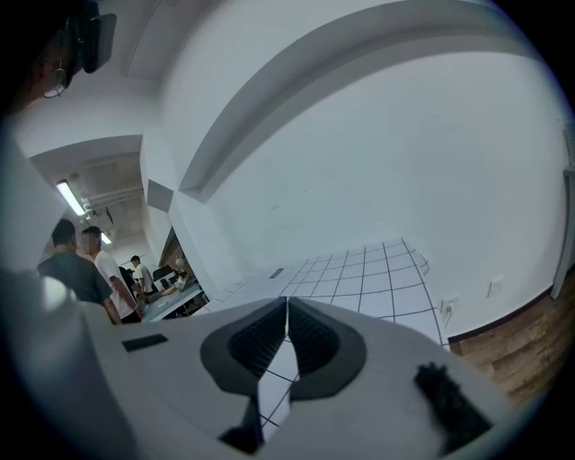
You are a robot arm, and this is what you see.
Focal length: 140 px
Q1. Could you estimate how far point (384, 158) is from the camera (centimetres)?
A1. 35 cm

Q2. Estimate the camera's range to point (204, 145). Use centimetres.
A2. 54 cm

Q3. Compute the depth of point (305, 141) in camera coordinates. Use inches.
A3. 18 in

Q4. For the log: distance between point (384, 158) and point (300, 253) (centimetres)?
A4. 51 cm

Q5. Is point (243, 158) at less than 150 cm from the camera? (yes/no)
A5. yes

